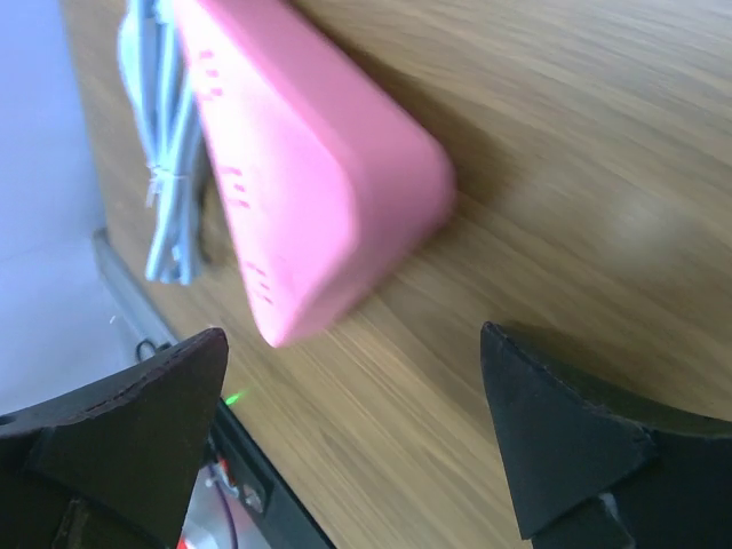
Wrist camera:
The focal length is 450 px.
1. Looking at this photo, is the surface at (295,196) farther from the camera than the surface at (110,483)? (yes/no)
yes
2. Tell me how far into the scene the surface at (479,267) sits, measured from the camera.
14.1 cm
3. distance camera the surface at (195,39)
14.5 cm
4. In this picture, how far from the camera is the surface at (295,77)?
12.1 cm
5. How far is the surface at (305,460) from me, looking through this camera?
30.7 cm
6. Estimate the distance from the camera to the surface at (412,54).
13.1 cm
